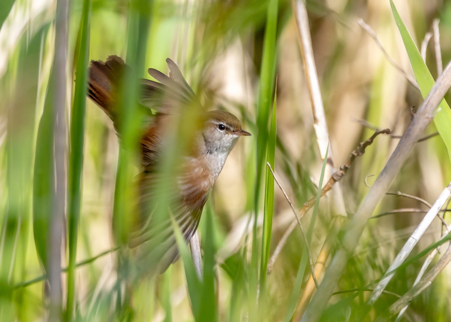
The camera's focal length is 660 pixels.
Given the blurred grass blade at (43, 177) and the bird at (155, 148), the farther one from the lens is the bird.
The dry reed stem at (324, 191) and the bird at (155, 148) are 12.0 cm apart.
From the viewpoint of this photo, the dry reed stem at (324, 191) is 43.3 cm away.
